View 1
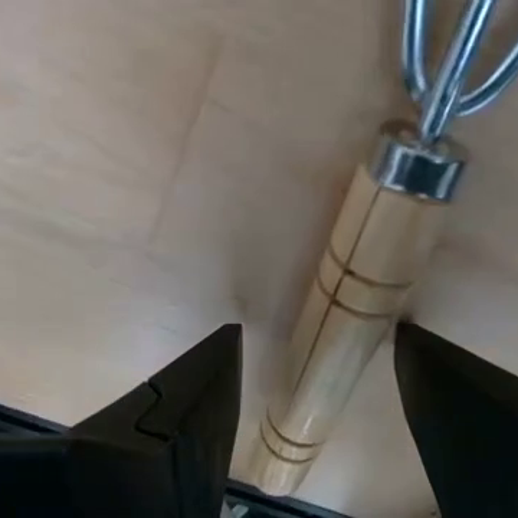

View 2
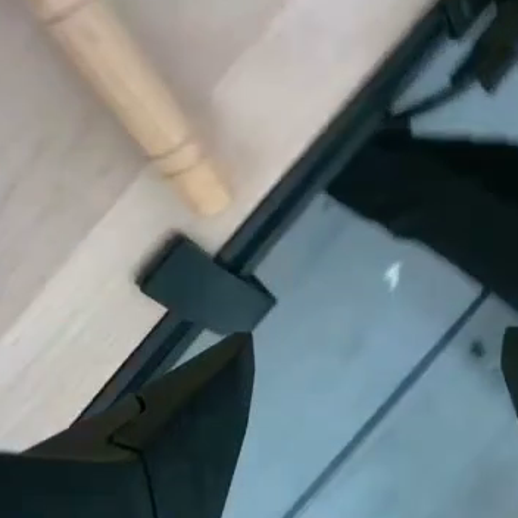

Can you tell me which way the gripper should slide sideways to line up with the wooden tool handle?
left
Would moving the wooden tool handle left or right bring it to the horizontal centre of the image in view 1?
left
